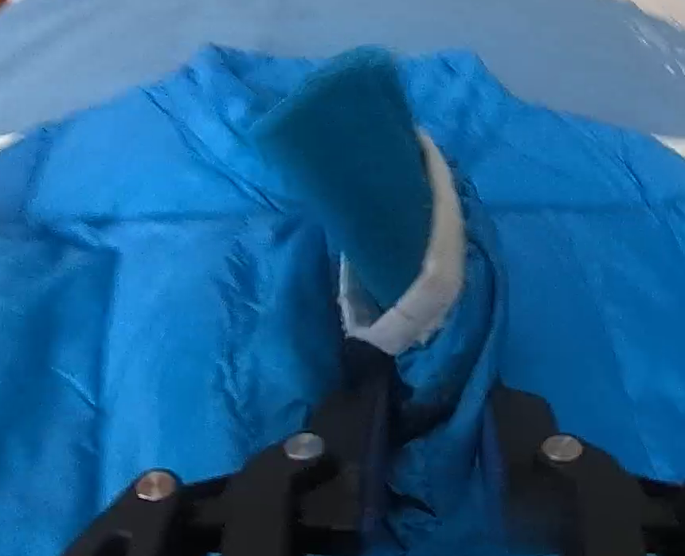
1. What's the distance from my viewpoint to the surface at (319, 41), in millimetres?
It's 266 mm away.
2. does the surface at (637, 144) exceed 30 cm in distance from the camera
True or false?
False.
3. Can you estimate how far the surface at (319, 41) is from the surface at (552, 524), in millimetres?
Around 274 mm, point to point.
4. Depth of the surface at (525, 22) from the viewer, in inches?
That's 12.1 in.
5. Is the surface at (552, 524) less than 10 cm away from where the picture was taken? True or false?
True.
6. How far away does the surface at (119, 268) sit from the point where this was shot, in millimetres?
Estimated at 161 mm.
